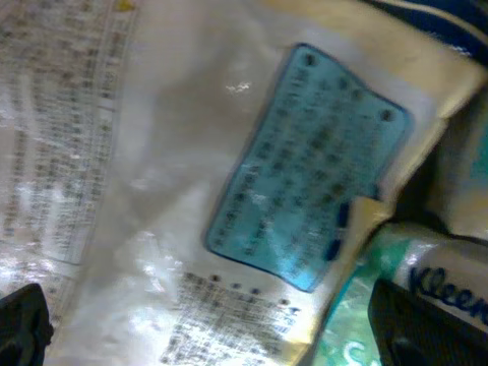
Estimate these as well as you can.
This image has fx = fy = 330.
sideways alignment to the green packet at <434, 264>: right 6 cm
